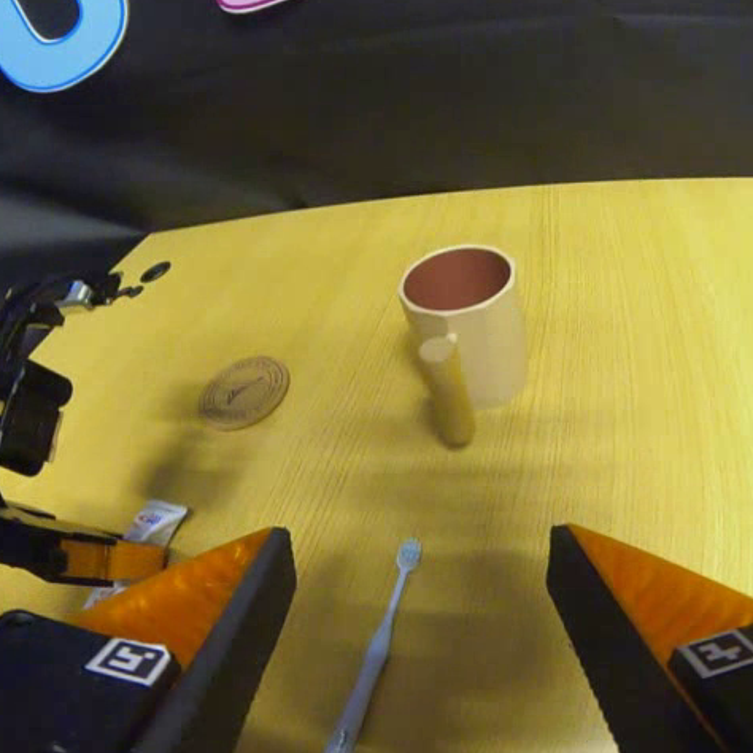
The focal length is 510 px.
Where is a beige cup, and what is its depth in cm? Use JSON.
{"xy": [455, 289], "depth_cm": 36.4}
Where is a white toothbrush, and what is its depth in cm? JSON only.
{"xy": [413, 547], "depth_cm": 27.6}
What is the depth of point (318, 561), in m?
0.28
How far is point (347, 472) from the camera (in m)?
0.34
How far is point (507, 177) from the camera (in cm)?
59.7
